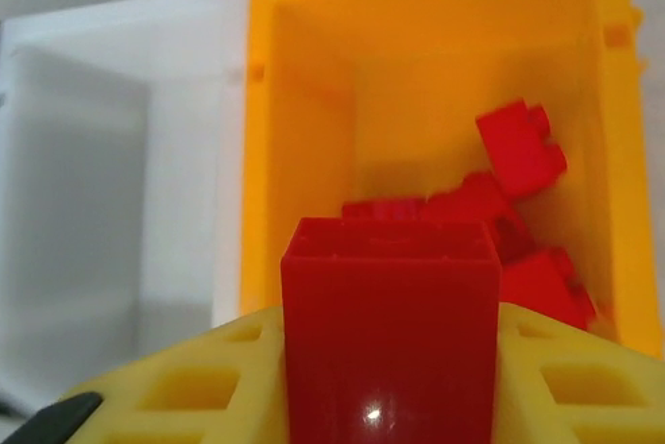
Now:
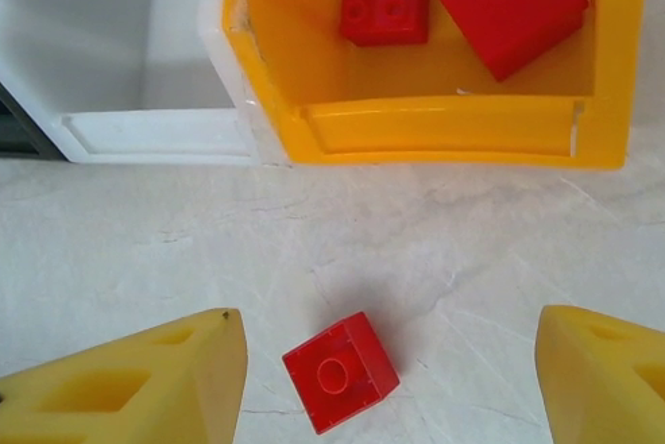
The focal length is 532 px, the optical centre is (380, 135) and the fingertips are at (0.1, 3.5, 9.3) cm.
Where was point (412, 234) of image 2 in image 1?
out of view
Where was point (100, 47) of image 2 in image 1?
[93, 306]
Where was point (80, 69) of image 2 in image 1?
[74, 339]
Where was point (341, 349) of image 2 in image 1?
out of view
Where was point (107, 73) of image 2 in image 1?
[101, 329]
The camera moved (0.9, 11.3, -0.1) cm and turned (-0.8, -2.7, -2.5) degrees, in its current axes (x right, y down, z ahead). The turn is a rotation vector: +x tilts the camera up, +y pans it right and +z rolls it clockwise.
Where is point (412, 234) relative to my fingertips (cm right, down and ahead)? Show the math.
In image 1: out of view, so can't triangulate
Depth ≈ 21.8 cm
Right of the camera = (x − centre x) × depth / focal length = (412 − 380) × 21.8 / 532 = 1.3 cm
Down from the camera = (y − centre y) × depth / focal length = (234 − 135) × 21.8 / 532 = 4.1 cm
From the fingertips = (right, down, depth) − fingertips = (1.3, 4.1, 21.8) − (0.1, 3.5, 9.3) = (1.2, 0.6, 12.5) cm
Would the fingertips close on that exact spot? no
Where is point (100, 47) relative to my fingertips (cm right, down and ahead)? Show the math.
In image 1: (93, 306)
Lens distortion: small
Corrected for the turn = (93, 306) rotated by (0.8, 2.7, 2.5) degrees = (119, 282)
Parallax in y = 282 − 47 = 235 px
Pixels from centre = 282 − 135 = 147 px
Depth = (focal length × move down − pixels from centre × move ahead) / parallax = (532 × 11.3 − 147 × (-0.1)) / 235 = (6011.6 − (-14.7)) / 235 = 6026.3 / 235 = 25.6 cm
Right of the camera = (x − centre x) × depth / focal length = (100 − 380) × 25.6 / 532 = -13.5 cm
Down from the camera = (y − centre y) × depth / focal length = (47 − 135) × 25.6 / 532 = -4.2 cm
From the fingertips = (right, down, depth) − fingertips = (-13.5, -4.2, 25.6) − (0.1, 3.5, 9.3) = (-13.6, -7.7, 16.3) cm
Would the fingertips close on that exact spot? no
